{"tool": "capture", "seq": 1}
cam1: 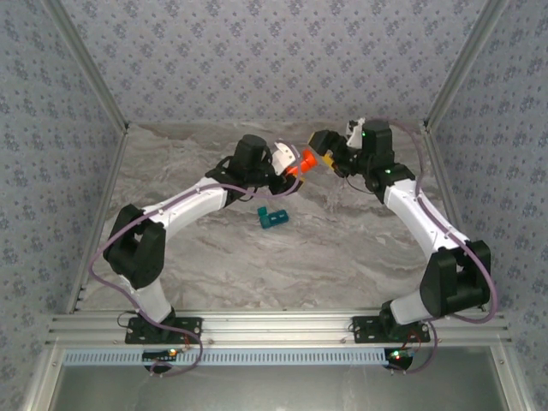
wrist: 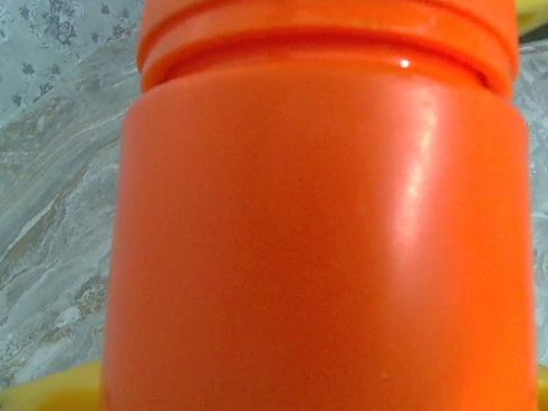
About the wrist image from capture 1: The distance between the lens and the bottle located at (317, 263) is 0.05 meters.
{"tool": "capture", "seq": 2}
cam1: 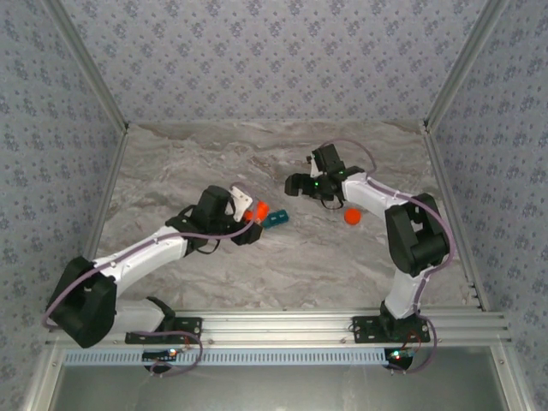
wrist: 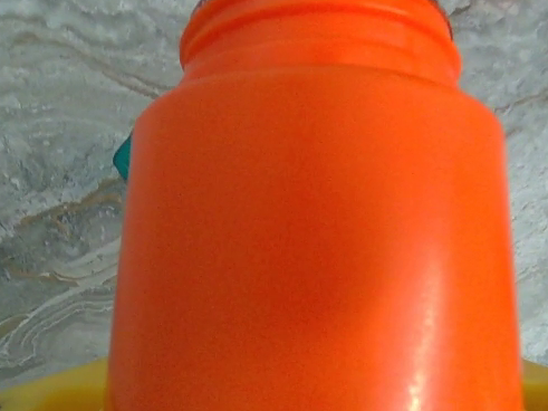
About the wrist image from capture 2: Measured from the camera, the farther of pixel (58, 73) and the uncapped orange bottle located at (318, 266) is pixel (58, 73).
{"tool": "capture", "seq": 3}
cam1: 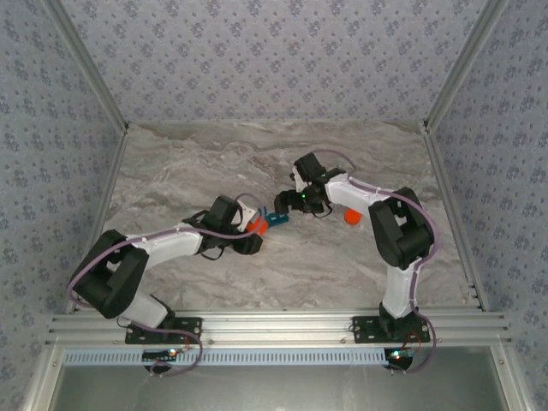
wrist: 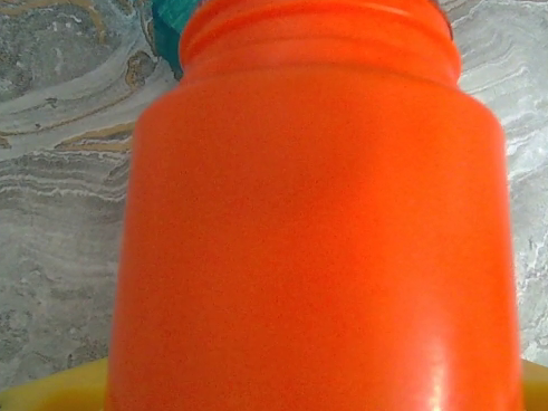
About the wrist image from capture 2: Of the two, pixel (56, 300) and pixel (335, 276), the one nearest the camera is pixel (335, 276).
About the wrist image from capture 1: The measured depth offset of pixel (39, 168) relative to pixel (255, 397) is 0.35 meters.
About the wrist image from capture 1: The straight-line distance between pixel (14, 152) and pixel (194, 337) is 0.43 meters.
